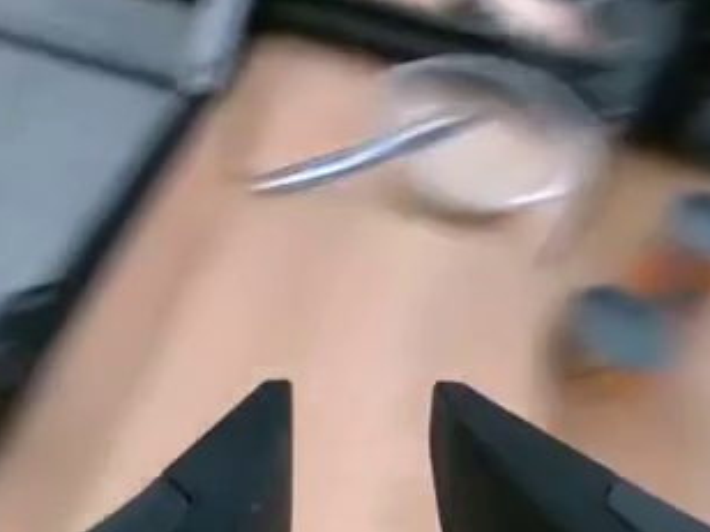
is the camera less than 20 cm away from the utensil at (363, 157)
Answer: No.
Between the point at (704, 171) and the utensil at (363, 157), what's the distance?
Answer: 31.7 cm.
Depth check: is the point at (286, 312) in front of the point at (704, 171) from the camera's point of view?
Answer: Yes.
Find the depth of the point at (180, 348).
Answer: 38.0 cm.
Can you tell how far the point at (648, 411) is from the camera?
Answer: 47.2 cm.
is the point at (54, 452) more distant from the lens than the point at (5, 130)
Answer: No.
how far apart the point at (648, 411) and the point at (54, 452)
Answer: 35.1 cm.
Find the depth of the point at (621, 215).
Answer: 59.1 cm.
